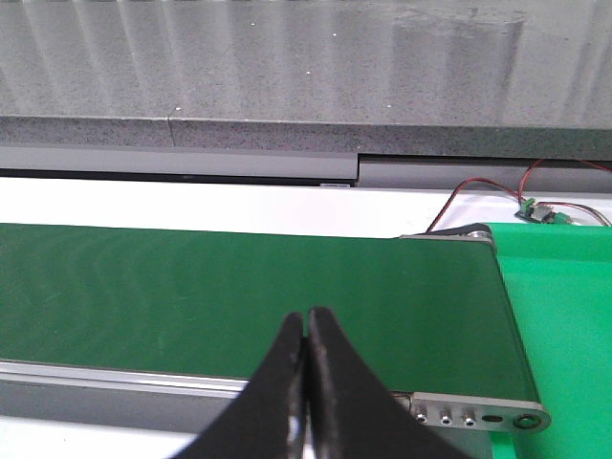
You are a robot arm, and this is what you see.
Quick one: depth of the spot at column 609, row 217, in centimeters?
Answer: Approximately 53.2 centimeters
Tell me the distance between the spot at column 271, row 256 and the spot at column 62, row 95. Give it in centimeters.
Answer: Approximately 42.0 centimeters
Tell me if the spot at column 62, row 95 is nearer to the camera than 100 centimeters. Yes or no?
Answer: Yes
